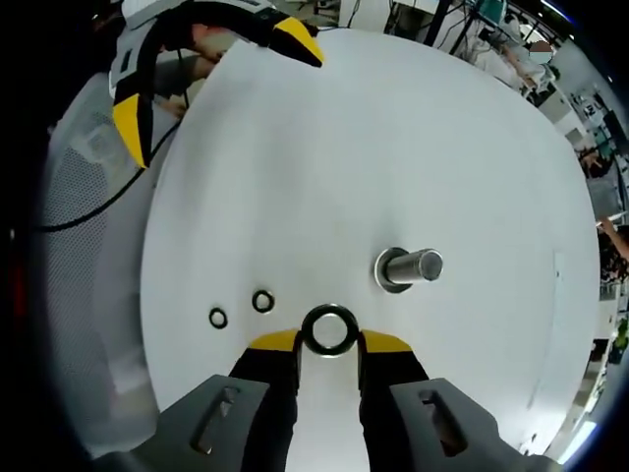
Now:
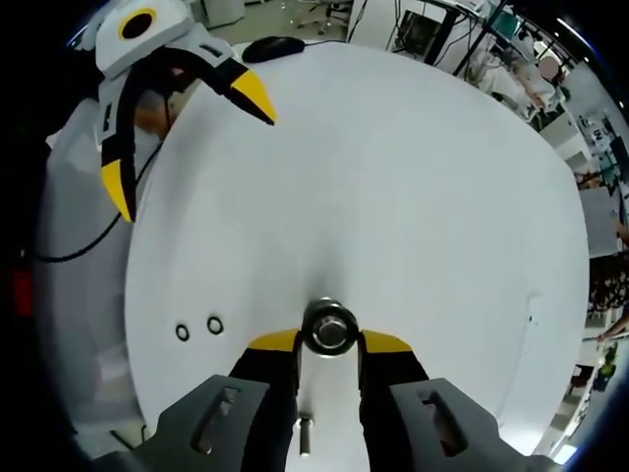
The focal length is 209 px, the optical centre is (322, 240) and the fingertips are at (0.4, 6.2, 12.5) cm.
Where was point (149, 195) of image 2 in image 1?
[168, 168]
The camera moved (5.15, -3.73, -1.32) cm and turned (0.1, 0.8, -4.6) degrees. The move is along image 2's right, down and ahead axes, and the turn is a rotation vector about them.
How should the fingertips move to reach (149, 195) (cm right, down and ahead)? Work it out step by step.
Match in image 1: (168, 168)
Lens distortion: too large to triangulate
Estimated depth ≈ 19.0 cm
Right of the camera ≈ -21.5 cm
Down from the camera ≈ -5.7 cm
From the fingertips = (right, down, depth) − fingertips = (-21.5, -5.7, 19.0) − (0.4, 6.2, 12.5) = (-21.9, -11.9, 6.5) cm
Is that point where the fingertips would close? no
